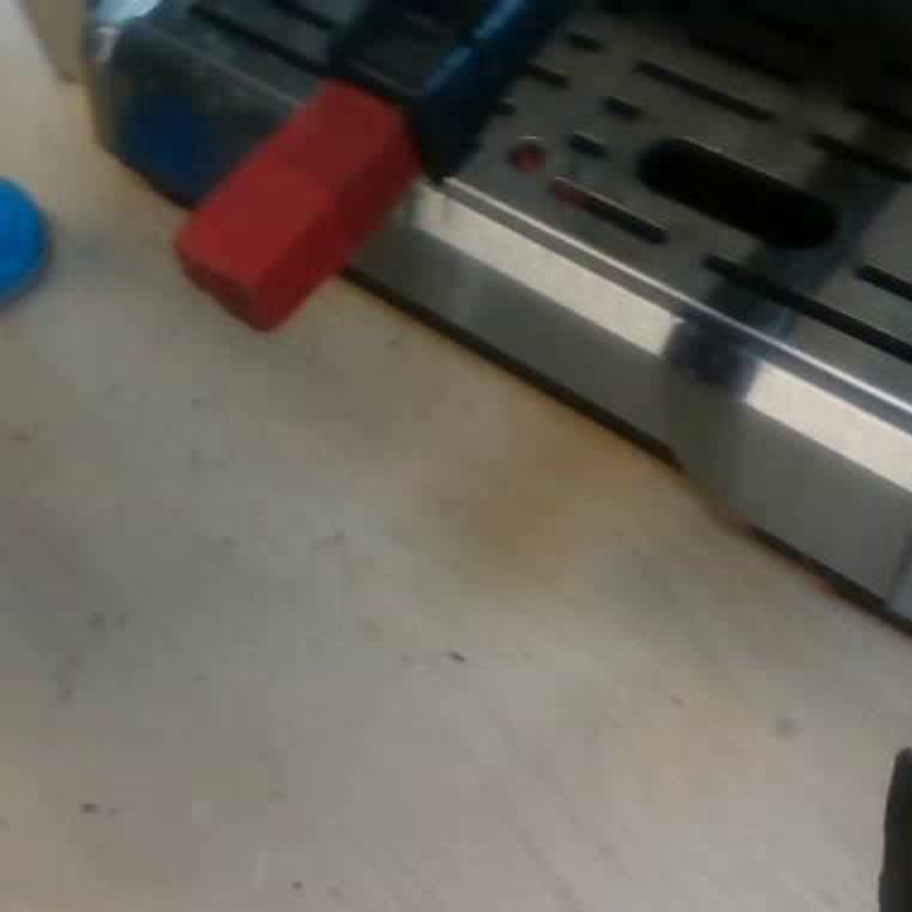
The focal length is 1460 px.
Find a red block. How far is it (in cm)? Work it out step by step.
Location: (317, 190)
Edge pixels: (213, 293), (399, 110)
Apparent size = sqrt((399 - 213)**2 + (293 - 110)**2) = 261 px
Real size ~ 5.3 cm
Depth = focal length * real size / apparent size = 1460 * 5.3 / 261 = 29.6 cm
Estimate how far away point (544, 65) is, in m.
0.408
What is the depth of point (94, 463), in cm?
44.6
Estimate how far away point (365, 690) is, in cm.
38.9
